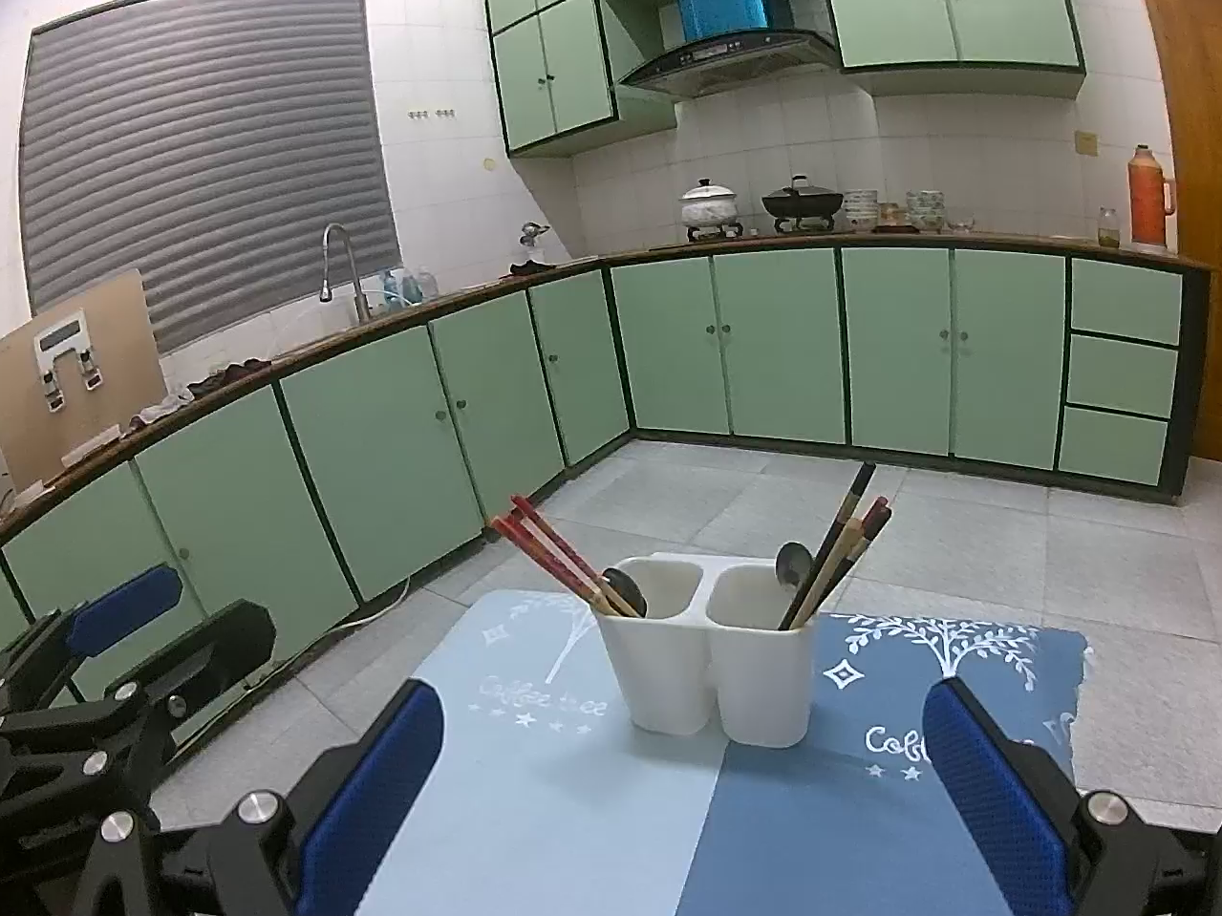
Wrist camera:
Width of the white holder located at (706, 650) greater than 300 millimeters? No.
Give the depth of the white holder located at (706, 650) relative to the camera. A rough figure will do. ~38 centimeters.
